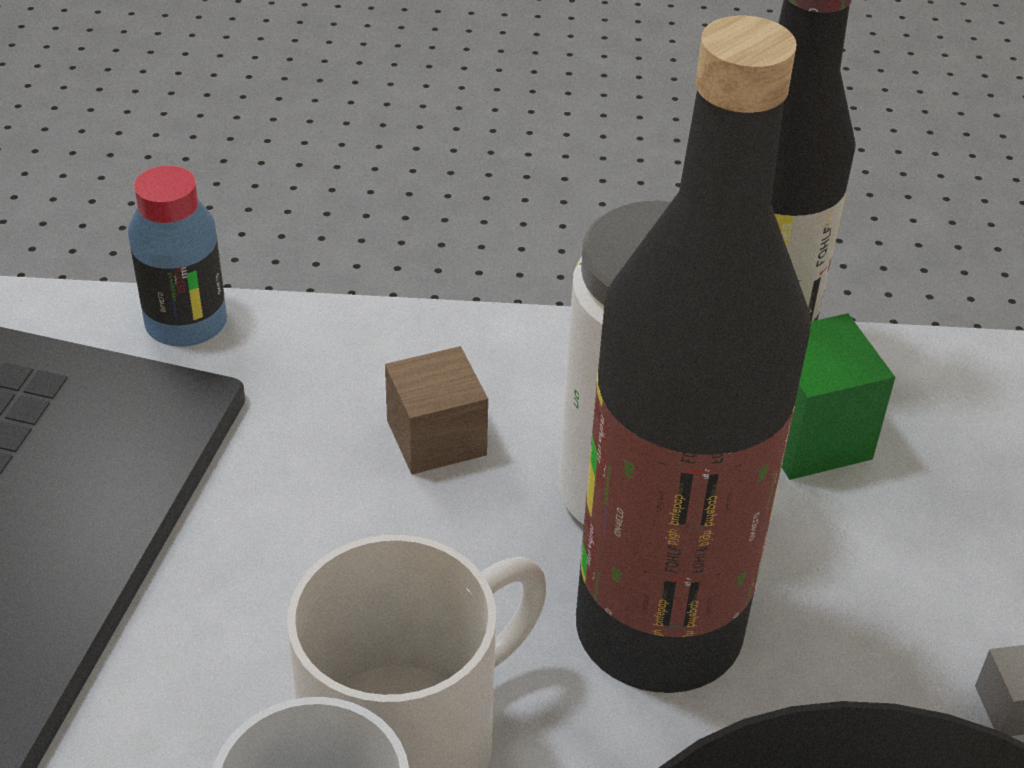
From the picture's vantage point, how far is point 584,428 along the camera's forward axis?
702mm

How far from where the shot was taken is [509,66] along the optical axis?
238.4 centimetres

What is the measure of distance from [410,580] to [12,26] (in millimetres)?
2025

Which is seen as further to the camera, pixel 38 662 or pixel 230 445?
pixel 230 445

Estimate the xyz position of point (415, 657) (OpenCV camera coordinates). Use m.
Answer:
(-0.041, 0.118, 0.679)

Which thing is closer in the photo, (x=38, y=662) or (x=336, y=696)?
(x=336, y=696)

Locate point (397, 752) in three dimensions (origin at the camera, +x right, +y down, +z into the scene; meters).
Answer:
(-0.039, 0.127, 0.542)

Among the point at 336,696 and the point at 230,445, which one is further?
the point at 230,445

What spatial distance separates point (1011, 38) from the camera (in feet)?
8.145

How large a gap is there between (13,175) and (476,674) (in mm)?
1748

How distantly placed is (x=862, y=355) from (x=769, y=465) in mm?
178

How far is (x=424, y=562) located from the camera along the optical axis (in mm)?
633

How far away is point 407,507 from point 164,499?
114 mm

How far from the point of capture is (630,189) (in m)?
2.173

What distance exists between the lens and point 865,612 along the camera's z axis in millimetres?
717

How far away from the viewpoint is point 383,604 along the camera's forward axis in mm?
653

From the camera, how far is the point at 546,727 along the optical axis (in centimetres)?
66.9

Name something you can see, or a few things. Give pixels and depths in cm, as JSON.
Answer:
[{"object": "cube", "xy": [436, 409], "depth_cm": 74.7}]
